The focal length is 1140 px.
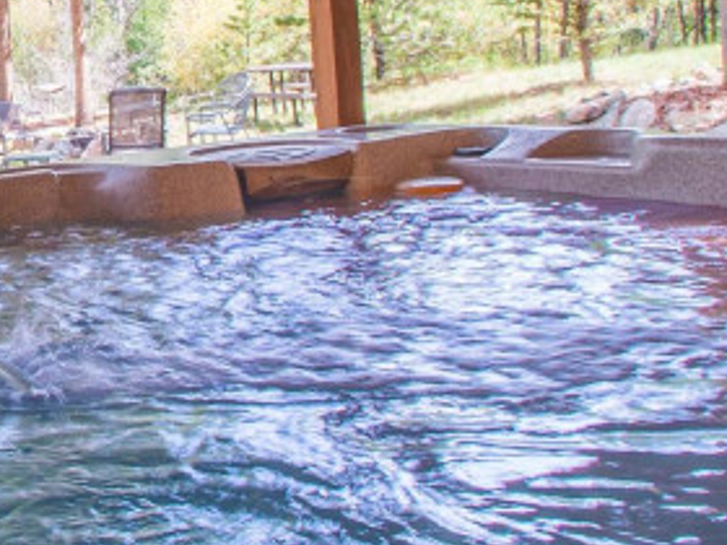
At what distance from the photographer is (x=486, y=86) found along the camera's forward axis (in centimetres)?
1290

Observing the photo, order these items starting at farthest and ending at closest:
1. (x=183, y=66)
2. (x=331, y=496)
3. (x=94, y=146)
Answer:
(x=183, y=66)
(x=94, y=146)
(x=331, y=496)

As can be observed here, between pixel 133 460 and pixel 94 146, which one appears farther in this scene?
pixel 94 146

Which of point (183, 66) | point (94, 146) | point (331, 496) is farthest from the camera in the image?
point (183, 66)

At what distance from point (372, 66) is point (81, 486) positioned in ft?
46.4

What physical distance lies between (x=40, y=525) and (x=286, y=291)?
1416mm

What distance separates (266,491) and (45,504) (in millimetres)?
341

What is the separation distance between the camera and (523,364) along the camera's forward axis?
2.28 m

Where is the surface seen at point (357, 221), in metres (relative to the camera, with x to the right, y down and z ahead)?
(-0.03, -0.17, 3.86)

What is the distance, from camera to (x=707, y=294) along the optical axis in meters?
2.68

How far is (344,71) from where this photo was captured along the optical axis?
4.33 metres

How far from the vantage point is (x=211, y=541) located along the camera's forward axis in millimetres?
1572

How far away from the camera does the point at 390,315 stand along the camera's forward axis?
2.71 metres

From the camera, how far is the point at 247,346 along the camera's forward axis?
253 cm

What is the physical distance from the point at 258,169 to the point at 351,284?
1.29 m

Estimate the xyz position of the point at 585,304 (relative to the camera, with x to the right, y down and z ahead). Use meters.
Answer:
(0.50, 0.07, 2.68)

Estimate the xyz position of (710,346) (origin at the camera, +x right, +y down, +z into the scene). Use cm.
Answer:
(67, 14, 230)

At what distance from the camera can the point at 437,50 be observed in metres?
15.2

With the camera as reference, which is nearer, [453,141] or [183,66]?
[453,141]

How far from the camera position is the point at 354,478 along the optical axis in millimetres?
1757

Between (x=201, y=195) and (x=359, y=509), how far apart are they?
266cm

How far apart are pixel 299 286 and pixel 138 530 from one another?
1.47 meters

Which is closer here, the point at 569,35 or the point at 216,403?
the point at 216,403
